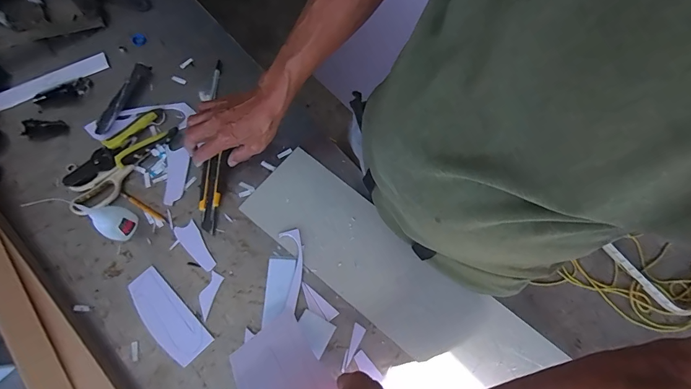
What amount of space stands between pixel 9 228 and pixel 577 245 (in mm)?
728

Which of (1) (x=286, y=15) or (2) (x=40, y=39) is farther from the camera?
(1) (x=286, y=15)

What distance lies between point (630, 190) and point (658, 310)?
1434mm

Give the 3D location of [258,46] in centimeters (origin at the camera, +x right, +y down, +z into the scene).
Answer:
(-42.7, -72.5, 177.2)

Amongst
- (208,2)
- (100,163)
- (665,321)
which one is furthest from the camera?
(208,2)

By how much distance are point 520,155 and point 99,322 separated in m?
0.56

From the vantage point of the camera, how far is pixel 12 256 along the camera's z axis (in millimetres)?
508

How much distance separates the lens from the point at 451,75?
29.5 cm

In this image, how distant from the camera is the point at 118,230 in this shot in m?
0.51

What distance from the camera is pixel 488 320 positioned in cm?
51.5

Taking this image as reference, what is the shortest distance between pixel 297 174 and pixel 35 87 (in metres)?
0.46

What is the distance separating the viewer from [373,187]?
50.3 centimetres

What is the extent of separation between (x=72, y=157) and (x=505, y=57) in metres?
0.62

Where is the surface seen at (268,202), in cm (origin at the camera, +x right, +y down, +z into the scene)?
(-11.9, 1.3, 55.7)

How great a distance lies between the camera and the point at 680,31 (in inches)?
6.20

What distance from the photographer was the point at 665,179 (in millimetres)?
203

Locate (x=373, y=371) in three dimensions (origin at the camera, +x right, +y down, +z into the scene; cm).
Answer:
(3.7, 23.8, 48.5)

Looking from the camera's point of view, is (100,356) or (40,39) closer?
(100,356)

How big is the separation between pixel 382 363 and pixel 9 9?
34.24 inches

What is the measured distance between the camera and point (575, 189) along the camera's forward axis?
0.829 ft

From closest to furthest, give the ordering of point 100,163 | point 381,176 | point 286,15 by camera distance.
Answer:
1. point 381,176
2. point 100,163
3. point 286,15

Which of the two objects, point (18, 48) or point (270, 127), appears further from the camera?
point (18, 48)

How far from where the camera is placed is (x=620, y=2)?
0.560 feet
